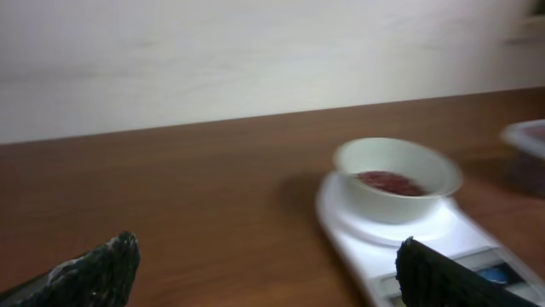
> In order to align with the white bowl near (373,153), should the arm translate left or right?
right
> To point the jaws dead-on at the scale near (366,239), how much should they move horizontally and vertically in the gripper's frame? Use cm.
9.6 cm to the right and 13.2 cm down
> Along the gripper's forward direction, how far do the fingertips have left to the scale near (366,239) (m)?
about 0.147 m
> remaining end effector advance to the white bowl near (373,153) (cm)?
about 24.9 cm
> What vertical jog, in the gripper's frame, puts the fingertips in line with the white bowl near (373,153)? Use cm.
8.4 cm down
